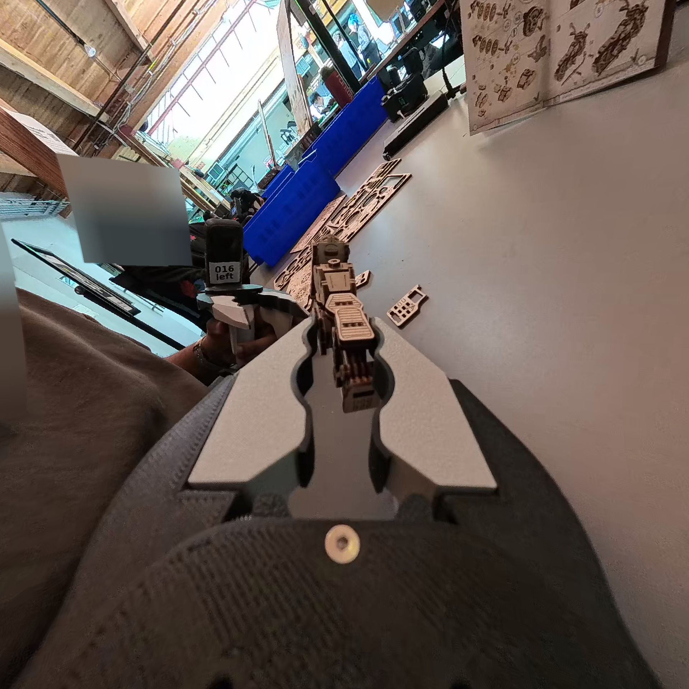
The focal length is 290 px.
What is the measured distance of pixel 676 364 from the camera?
0.362 ft

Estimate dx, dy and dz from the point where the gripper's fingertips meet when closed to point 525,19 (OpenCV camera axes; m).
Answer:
(0.166, -0.283, 0.112)

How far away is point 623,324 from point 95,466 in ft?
1.110

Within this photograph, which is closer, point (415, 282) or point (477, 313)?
point (477, 313)

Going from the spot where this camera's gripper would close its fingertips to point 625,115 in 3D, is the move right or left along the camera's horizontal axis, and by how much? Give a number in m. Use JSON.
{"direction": "right", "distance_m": 0.200}

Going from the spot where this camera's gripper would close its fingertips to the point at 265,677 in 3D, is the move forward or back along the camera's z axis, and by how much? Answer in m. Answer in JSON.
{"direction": "back", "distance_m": 0.115}

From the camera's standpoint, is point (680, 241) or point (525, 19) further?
point (525, 19)

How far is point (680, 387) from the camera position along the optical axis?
10.6 centimetres

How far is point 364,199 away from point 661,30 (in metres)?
0.371

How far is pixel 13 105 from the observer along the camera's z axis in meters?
3.270

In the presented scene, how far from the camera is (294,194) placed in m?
0.692

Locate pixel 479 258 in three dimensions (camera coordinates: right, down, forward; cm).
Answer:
(10.5, -6.7, 22.4)

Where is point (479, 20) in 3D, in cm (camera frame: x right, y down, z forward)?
(13.8, -32.9, 29.4)

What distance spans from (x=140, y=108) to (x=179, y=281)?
5498 millimetres

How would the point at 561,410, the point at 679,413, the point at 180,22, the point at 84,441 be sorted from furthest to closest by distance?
the point at 180,22
the point at 84,441
the point at 561,410
the point at 679,413

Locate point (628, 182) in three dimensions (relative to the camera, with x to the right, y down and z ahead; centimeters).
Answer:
(16.9, -9.6, 17.1)

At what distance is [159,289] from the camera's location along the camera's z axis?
3.863ft

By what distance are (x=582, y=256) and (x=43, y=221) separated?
6.131 meters

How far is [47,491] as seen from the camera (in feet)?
0.621

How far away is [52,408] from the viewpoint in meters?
0.229

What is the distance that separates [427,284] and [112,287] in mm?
3368

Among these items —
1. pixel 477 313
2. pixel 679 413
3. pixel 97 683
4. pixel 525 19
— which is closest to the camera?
pixel 97 683

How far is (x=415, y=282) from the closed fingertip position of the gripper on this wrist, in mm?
137

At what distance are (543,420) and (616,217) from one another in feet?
0.423

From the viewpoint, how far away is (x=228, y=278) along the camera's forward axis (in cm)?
39.2

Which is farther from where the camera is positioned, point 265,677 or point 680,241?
point 680,241

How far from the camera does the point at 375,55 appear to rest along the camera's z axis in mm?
4087
